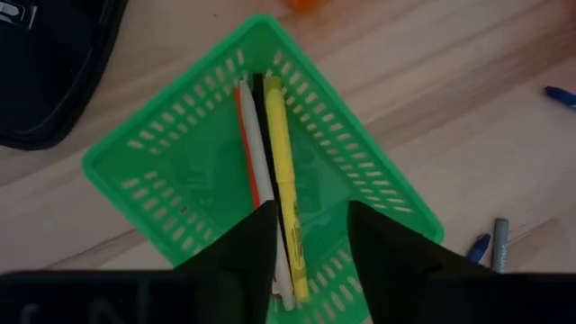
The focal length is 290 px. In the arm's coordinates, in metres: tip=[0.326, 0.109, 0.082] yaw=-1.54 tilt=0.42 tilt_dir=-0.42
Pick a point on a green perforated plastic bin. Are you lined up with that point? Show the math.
Green perforated plastic bin: at (165, 166)
Going straight down, the gripper lands at: (286, 199)
Gap right in the picture ≈ -0.072 m
Gap up in the picture ≈ 0.019 m
Picture right, in the arm's axes = (cos(yaw), sin(yaw)) = (cos(-1.54), sin(-1.54)) = (0.031, -1.000)
Picture up, in the arm's axes = (-sin(yaw), cos(yaw)) = (1.000, 0.031)
Move = gap right × picture right + gap up × picture up = -0.072 × (0.031, -1.000) + 0.019 × (1.000, 0.031) = (0.017, 0.073) m
Target = tip + move = (0.326, 0.109) + (0.017, 0.073) = (0.343, 0.182) m
Distance to move = √(0.017² + 0.073²) = 0.075 m
Lined up (within 0.02 m)? 0.075 ≥ 0.02, so no
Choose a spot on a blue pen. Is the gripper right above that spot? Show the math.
Blue pen: at (481, 247)
Going straight down, the gripper lands at: (286, 199)
Gap right in the picture ≈ 0.156 m
Gap up in the picture ≈ -0.044 m
Picture right, in the arm's axes = (cos(yaw), sin(yaw)) = (cos(-1.54), sin(-1.54)) = (0.031, -1.000)
Picture up, in the arm's axes = (-sin(yaw), cos(yaw)) = (1.000, 0.031)
Move = gap right × picture right + gap up × picture up = 0.156 × (0.031, -1.000) + (-0.044) × (1.000, 0.031) = (-0.039, -0.157) m
Target = tip + move = (0.326, 0.109) + (-0.039, -0.157) = (0.287, -0.048) m
Distance to move = √((-0.039)² + (-0.157)²) = 0.162 m
Lined up (within 0.02 m)? 0.162 ≥ 0.02, so no
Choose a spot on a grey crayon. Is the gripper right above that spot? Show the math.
Grey crayon: at (500, 225)
Going straight down, the gripper lands at: (286, 199)
Gap right in the picture ≈ 0.174 m
Gap up in the picture ≈ -0.027 m
Picture right, in the arm's axes = (cos(yaw), sin(yaw)) = (cos(-1.54), sin(-1.54)) = (0.031, -1.000)
Picture up, in the arm's axes = (-sin(yaw), cos(yaw)) = (1.000, 0.031)
Move = gap right × picture right + gap up × picture up = 0.174 × (0.031, -1.000) + (-0.027) × (1.000, 0.031) = (-0.022, -0.175) m
Target = tip + move = (0.326, 0.109) + (-0.022, -0.175) = (0.304, -0.066) m
Distance to move = √((-0.022)² + (-0.175)²) = 0.176 m
Lined up (within 0.02 m)? 0.176 ≥ 0.02, so no
